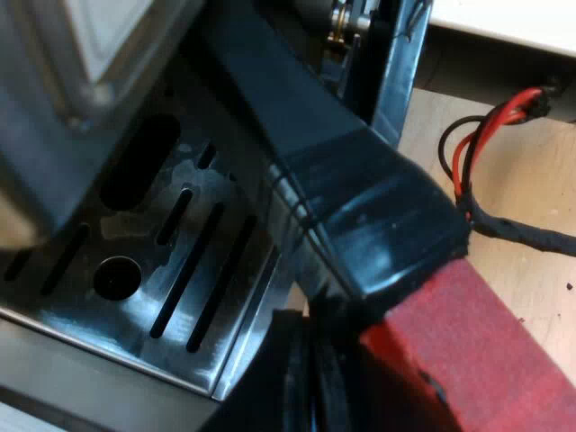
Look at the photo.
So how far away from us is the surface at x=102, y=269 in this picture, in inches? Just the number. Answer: 8.8
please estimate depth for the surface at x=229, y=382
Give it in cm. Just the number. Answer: 21.1
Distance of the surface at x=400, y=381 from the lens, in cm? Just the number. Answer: 8.2
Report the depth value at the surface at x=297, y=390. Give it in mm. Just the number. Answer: 85
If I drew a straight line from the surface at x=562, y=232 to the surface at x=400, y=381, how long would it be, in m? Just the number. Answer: 0.285
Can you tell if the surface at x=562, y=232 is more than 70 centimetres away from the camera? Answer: No.
